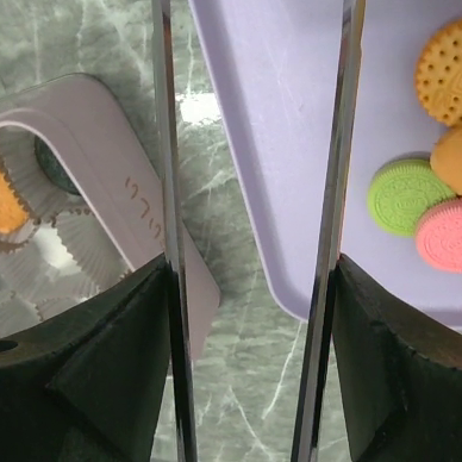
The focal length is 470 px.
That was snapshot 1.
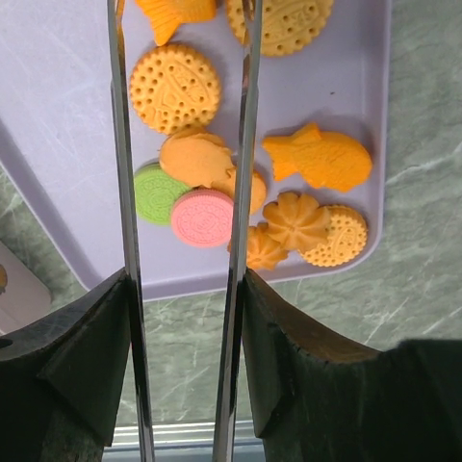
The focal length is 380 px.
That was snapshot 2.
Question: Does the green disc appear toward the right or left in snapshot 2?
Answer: Left

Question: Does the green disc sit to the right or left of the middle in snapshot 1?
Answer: Right

